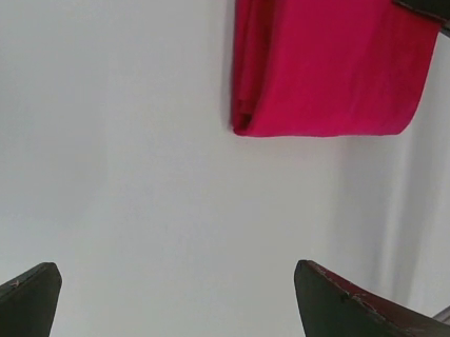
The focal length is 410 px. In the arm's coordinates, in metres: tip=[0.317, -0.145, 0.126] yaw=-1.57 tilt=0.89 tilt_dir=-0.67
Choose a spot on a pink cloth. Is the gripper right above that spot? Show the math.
Pink cloth: at (331, 60)
Going straight down, the gripper lands at: (54, 220)
Error right in the picture: about 0.225 m
Error up in the picture: about 0.105 m
Picture right, in the arm's axes = (cos(yaw), sin(yaw)) = (cos(-1.57), sin(-1.57)) = (0.001, -1.000)
Picture up, in the arm's axes = (-sin(yaw), cos(yaw)) = (1.000, 0.001)
Move = error right * picture right + error up * picture up = 0.225 * (0.001, -1.000) + 0.105 * (1.000, 0.001) = (0.105, -0.225) m
Target = tip + move = (0.317, -0.145) + (0.105, -0.225) = (0.422, -0.370) m
Length of the move = sqrt(0.105^2 + (-0.225)^2) = 0.248 m
Lined up (within 0.02 m)? 0.248 >= 0.02, so no
